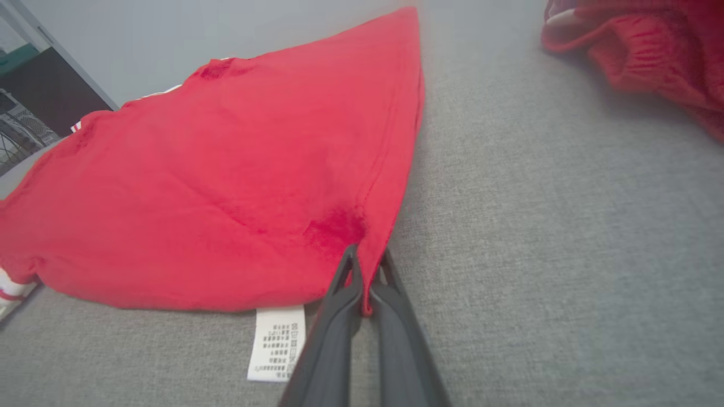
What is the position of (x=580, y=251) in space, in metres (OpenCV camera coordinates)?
(0.085, 0.010, 0.106)

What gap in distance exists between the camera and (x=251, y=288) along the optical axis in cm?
12.7

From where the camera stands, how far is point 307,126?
193 millimetres

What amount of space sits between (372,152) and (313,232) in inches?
2.04

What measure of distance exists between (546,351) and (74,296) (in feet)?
0.812

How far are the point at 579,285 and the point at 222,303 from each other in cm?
14.8

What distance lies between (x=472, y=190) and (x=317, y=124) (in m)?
0.115

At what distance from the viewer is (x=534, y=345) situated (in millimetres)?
94

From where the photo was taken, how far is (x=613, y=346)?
8.8 centimetres

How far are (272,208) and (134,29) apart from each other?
758 millimetres

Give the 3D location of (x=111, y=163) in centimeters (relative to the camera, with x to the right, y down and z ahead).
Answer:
(-22.1, -5.5, 24.0)

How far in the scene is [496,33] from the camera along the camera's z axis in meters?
0.219

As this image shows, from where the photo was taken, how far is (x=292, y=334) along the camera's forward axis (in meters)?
0.114

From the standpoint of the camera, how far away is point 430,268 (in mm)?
116

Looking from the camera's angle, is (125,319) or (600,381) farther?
(125,319)

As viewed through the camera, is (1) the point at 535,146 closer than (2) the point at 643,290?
No

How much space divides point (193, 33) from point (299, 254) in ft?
2.380

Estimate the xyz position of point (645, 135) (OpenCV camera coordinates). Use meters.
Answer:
(0.135, -0.043, 0.126)

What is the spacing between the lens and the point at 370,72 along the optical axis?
217 mm

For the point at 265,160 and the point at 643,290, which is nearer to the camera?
the point at 643,290

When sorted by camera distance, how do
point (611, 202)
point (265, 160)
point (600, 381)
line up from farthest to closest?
point (265, 160), point (611, 202), point (600, 381)

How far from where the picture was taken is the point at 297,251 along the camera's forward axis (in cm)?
13.3

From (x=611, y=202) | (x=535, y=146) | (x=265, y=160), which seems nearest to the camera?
(x=611, y=202)
